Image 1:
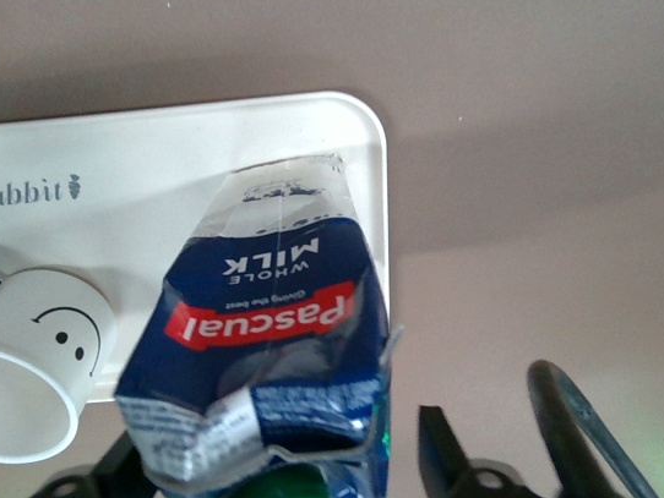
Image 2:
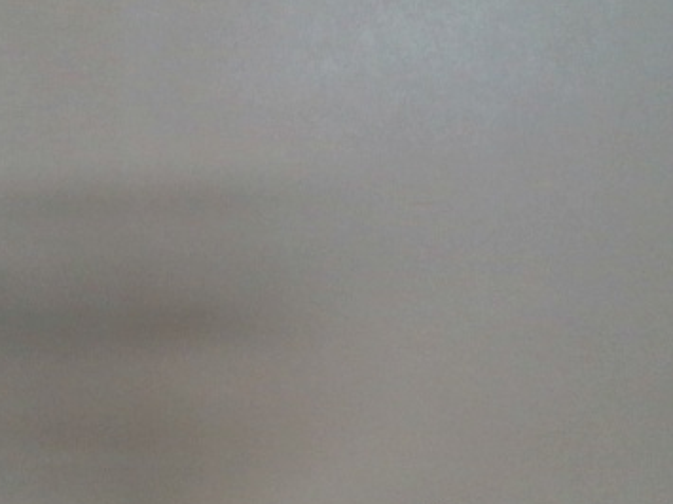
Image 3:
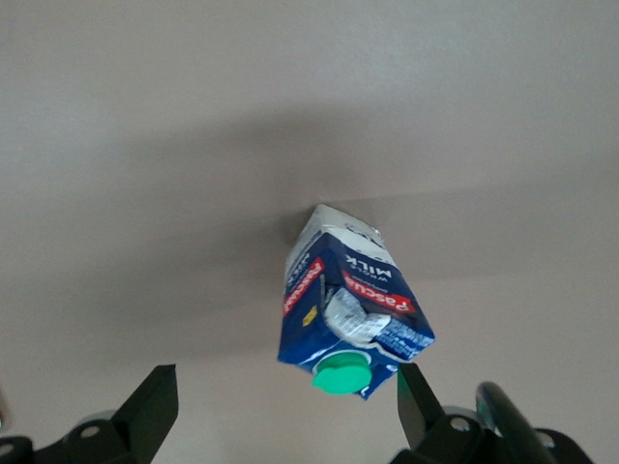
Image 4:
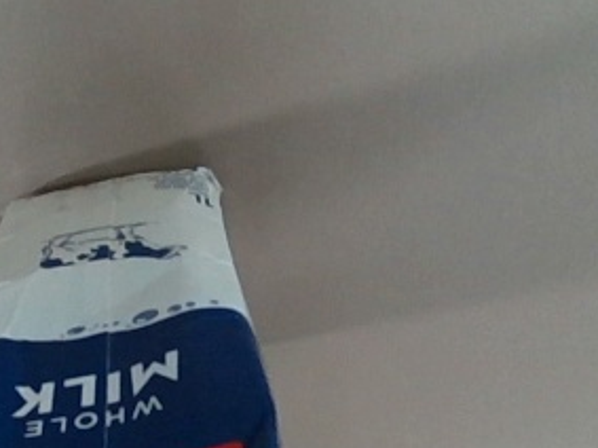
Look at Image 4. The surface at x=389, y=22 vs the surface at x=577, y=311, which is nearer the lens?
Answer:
The surface at x=389, y=22 is closer.
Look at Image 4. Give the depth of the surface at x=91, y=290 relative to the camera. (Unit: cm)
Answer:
It's about 17.6 cm away.
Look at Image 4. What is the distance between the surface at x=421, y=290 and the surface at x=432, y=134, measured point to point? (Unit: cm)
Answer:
Approximately 5.7 cm.
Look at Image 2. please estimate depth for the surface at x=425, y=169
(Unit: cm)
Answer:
The surface at x=425, y=169 sits about 60.4 cm away.
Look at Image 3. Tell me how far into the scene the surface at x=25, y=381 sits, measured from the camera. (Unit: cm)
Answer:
Looks like 49.7 cm.
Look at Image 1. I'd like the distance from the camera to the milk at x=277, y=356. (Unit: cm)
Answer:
Roughly 11.8 cm from the viewpoint.
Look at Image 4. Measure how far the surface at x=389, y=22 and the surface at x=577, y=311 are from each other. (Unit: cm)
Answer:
It's about 12.6 cm.
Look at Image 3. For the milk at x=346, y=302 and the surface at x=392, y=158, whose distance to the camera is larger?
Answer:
I think the surface at x=392, y=158.
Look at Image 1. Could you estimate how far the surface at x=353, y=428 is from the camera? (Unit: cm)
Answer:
Approximately 11.0 cm.
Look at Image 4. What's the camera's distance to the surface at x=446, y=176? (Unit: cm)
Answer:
It's roughly 29.0 cm from the lens.
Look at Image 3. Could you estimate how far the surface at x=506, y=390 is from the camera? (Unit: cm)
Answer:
Estimated at 46.4 cm.
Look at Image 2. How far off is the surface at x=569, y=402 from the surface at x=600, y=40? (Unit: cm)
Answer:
Just about 30.0 cm.
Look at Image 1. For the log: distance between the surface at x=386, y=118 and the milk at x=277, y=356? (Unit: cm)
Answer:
Estimated: 20.0 cm.
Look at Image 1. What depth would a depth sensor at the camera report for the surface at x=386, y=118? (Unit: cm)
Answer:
About 28.2 cm from the camera.
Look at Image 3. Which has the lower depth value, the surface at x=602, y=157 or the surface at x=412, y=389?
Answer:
It's the surface at x=412, y=389.
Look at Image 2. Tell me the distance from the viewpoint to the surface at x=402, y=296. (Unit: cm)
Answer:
I'd estimate 62.6 cm.
